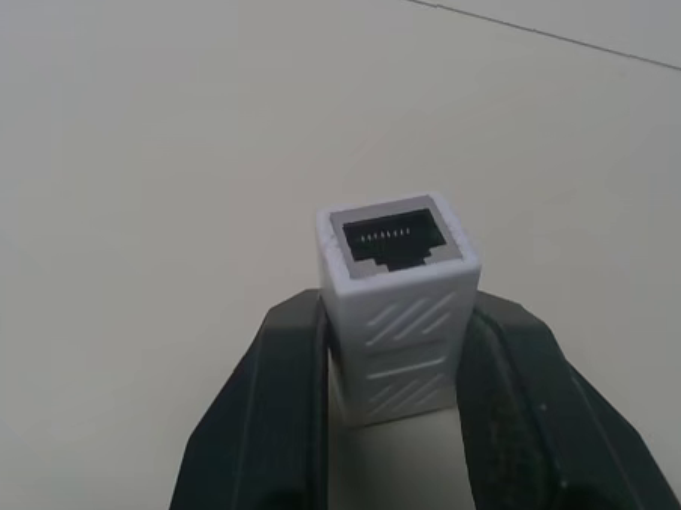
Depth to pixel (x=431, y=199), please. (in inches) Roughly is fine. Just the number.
4
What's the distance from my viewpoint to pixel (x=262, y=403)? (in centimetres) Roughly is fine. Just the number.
7
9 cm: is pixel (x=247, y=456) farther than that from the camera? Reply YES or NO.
NO
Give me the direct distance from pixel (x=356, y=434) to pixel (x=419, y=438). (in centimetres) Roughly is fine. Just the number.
1
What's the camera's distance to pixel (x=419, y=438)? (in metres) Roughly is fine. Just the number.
0.10
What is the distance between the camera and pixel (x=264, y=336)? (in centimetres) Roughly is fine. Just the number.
8
